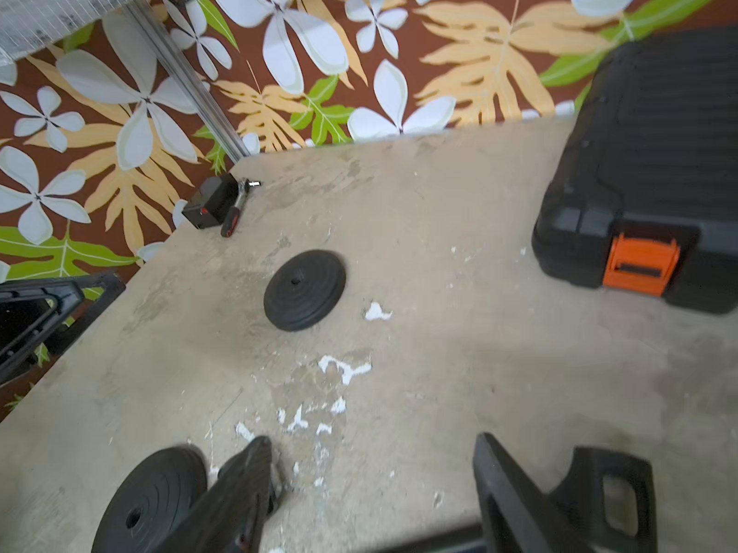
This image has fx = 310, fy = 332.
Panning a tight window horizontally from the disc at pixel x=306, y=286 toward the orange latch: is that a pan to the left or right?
right
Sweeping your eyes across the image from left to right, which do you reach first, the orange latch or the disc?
the disc
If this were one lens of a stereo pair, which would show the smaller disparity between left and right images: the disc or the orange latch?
the disc
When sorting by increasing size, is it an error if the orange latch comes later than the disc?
yes
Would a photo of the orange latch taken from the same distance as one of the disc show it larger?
no
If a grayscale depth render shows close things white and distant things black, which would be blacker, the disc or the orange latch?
the disc
